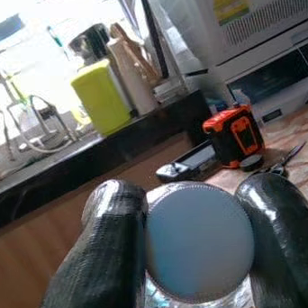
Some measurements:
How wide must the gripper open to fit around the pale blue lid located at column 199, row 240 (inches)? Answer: It's about 1.0in across.
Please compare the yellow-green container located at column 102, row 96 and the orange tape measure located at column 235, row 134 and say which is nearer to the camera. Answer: The orange tape measure is nearer the lens.
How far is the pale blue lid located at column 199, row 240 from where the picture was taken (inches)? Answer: The pale blue lid located at column 199, row 240 sits about 3.4in away.
